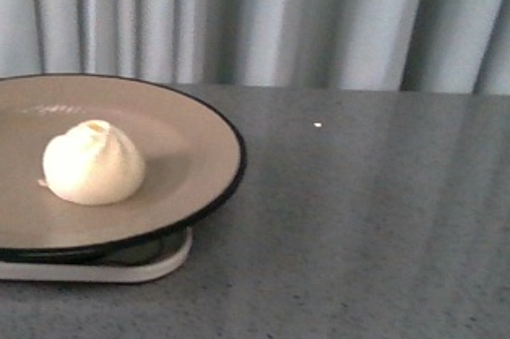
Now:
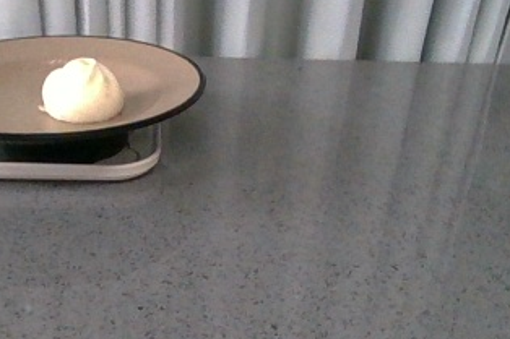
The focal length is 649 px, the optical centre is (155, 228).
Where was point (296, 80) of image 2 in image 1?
[337, 119]
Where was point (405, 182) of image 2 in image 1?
[492, 282]
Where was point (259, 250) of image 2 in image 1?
out of view
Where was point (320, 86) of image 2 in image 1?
[366, 128]
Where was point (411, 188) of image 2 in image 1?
[502, 293]
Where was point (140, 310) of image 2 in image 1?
out of view
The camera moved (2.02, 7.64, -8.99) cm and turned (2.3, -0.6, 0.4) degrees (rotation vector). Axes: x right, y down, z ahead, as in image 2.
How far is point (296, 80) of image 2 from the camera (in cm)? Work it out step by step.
Match in image 1: (337, 119)
Lens distortion: small
With the camera's turn undone = (337, 119) rotated by (-2.3, 0.6, -0.4) degrees = (343, 144)
Parallax in y = 144 - 80 = 64 px
Pixels from centre = 144 - 228 = -84 px
Depth = (focal length * move down - pixels from centre * move ahead) / parallax = (649 * 7.64 - (-84) * (-8.99)) / 64 = (4958.36 - 755.16) / 64 = 4203.2 / 64 = 65.7 cm
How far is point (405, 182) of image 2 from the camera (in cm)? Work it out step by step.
Match in image 1: (492, 282)
Lens distortion: small
With the camera's turn undone = (492, 282) rotated by (-2.3, 0.6, -0.4) degrees = (503, 306)
Parallax in y = 306 - 182 = 124 px
Pixels from centre = 306 - 228 = 78 px
Depth = (focal length * move down - pixels from centre * move ahead) / parallax = (649 * 7.64 - 78 * (-8.99)) / 124 = (4958.36 - (-701.22)) / 124 = 5659.58 / 124 = 45.6 cm
